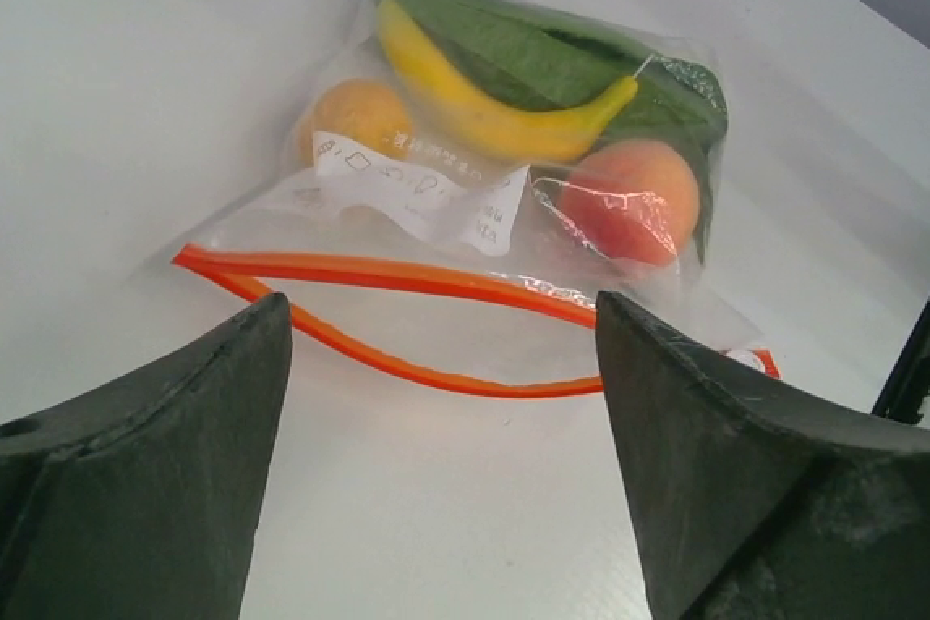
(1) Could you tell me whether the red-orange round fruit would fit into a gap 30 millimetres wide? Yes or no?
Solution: No
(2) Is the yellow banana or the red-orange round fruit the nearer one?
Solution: red-orange round fruit
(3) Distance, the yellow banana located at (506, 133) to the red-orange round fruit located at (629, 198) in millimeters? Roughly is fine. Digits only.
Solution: 82
